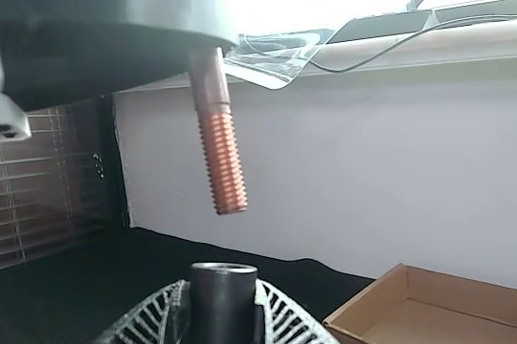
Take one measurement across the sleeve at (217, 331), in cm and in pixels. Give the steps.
Actual span ~ 2.0 cm
Endpoints: (188, 330), (254, 334)
Apparent span = sqrt((254 - 188)**2 + (334 - 330)**2) = 66 px
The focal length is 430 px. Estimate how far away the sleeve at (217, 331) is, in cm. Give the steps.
Distance = focal length * actual span / apparent span = 430 * 2.0 / 66 = 13.0 cm
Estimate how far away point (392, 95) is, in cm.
45.1
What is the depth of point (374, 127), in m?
0.472
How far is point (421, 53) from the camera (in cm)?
40.6
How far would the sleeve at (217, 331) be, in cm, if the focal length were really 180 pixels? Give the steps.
Distance = focal length * actual span / apparent span = 180 * 2.0 / 66 = 5.5 cm
